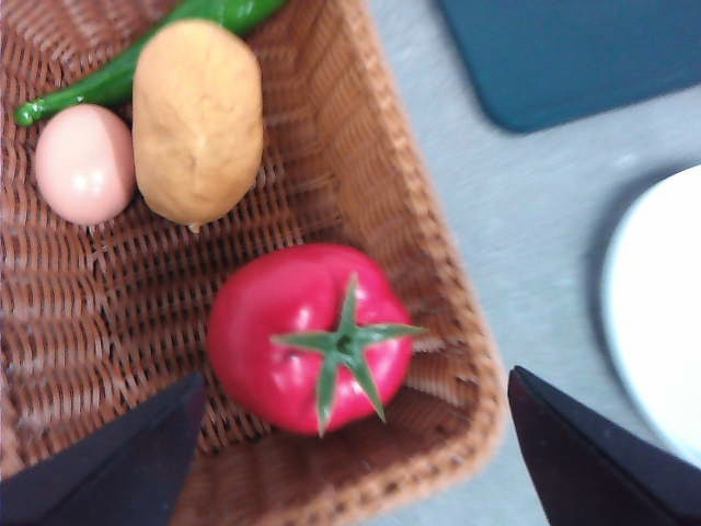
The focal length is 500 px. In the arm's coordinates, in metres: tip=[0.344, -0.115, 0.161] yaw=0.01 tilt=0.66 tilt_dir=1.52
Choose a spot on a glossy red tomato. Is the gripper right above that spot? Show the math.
Glossy red tomato: at (311, 335)
Spot straight below the gripper: (354, 395)
Offset right in the image ≈ -0.016 m
Offset up in the image ≈ 0.020 m
Image right, in the arm's axes = (cos(yaw), sin(yaw)) = (cos(0.01), sin(0.01)) = (1.000, 0.010)
Image up, in the arm's axes = (-sin(yaw), cos(yaw)) = (-0.010, 1.000)
Move = offset right · image right + offset up · image up = -0.016 · (1.000, 0.010) + 0.020 · (-0.010, 1.000) = (-0.016, 0.020) m
Target = tip + move = (0.344, -0.115) + (-0.016, 0.020) = (0.328, -0.095) m
Length of the move = √((-0.016)² + 0.020²) = 0.026 m
Lined up (within 0.02 m)? 0.026 ≥ 0.02, so no
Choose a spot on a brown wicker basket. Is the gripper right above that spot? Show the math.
Brown wicker basket: at (432, 230)
Spot straight below the gripper: (354, 395)
Offset right in the image ≈ 0.035 m
Offset up in the image ≈ 0.070 m
Image right, in the arm's axes = (cos(yaw), sin(yaw)) = (cos(0.01), sin(0.01)) = (1.000, 0.010)
Image up, in the arm's axes = (-sin(yaw), cos(yaw)) = (-0.010, 1.000)
Move = offset right · image right + offset up · image up = 0.035 · (1.000, 0.010) + 0.070 · (-0.010, 1.000) = (0.034, 0.070) m
Target = tip + move = (0.344, -0.115) + (0.034, 0.070) = (0.378, -0.045) m
Length of the move = √(0.034² + 0.070²) = 0.078 m
Lined up (within 0.02 m)? 0.078 ≥ 0.02, so no
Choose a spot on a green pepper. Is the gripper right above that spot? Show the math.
Green pepper: at (107, 84)
Spot straight below the gripper: (354, 395)
Offset right in the image ≈ -0.122 m
Offset up in the image ≈ 0.152 m
Image right, in the arm's axes = (cos(yaw), sin(yaw)) = (cos(0.01), sin(0.01)) = (1.000, 0.010)
Image up, in the arm's axes = (-sin(yaw), cos(yaw)) = (-0.010, 1.000)
Move = offset right · image right + offset up · image up = -0.122 · (1.000, 0.010) + 0.152 · (-0.010, 1.000) = (-0.124, 0.151) m
Target = tip + move = (0.344, -0.115) + (-0.124, 0.151) = (0.220, 0.036) m
Length of the move = √((-0.124)² + 0.151²) = 0.195 m
Lined up (within 0.02 m)? 0.195 ≥ 0.02, so no
